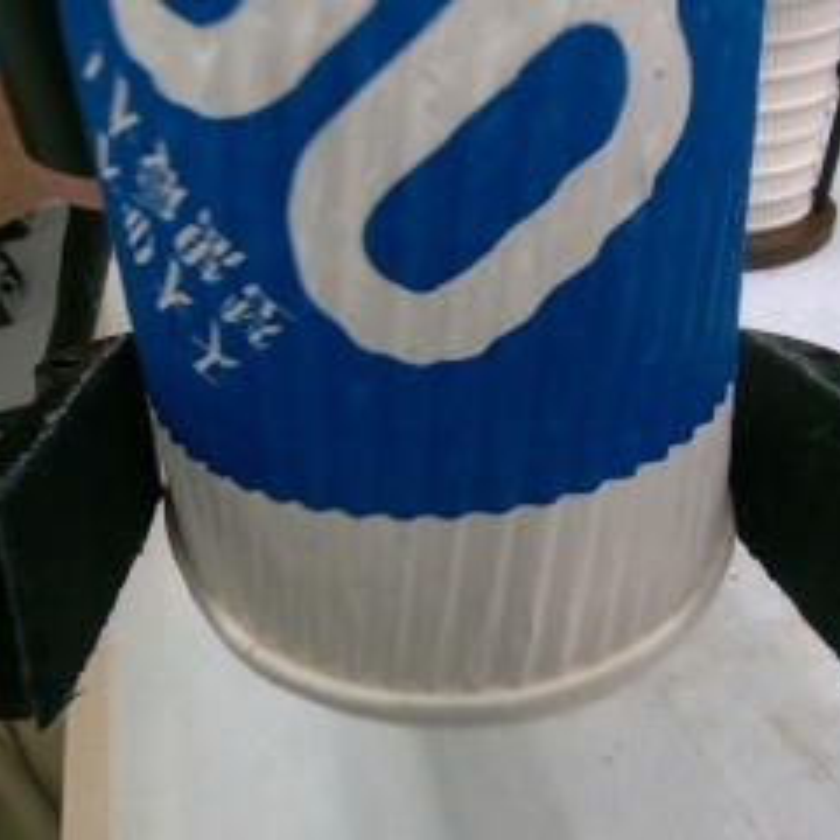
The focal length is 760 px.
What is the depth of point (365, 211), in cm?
6.4
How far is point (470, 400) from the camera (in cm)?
7.0
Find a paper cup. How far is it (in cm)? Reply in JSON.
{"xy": [421, 190], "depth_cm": 6.3}
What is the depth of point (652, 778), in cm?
17.8
